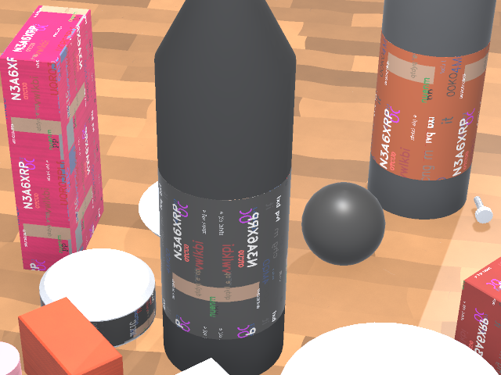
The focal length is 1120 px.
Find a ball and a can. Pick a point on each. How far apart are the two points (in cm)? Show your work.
Ball: pixel (343, 223), depth ~ 85.7 cm
Can: pixel (105, 291), depth ~ 81.0 cm
Difference in the image plane ~ 18.3 cm
Depth difference = 85.7 - 81.0 = 4.7 cm
Straight-line distance = sqrt(difference in the image plane**2 + depth difference**2) = sqrt(18.3**2 + 4.7**2) = 18.9 cm
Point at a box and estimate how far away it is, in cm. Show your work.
Location: (53, 133)
Opposite edges: (43, 5), (60, 259)
Size in the image = sqrt((60 - 43)**2 + (259 - 5)**2) = 255 px
Physical size ~ 19.7 cm
Depth = focal length * physical size / size in the image = 1120 * 19.7 / 255 = 86.5 cm
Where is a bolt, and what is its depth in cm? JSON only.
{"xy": [482, 212], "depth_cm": 94.5}
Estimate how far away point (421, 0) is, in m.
0.850
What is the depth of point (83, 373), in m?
0.714
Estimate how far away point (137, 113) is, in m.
1.100
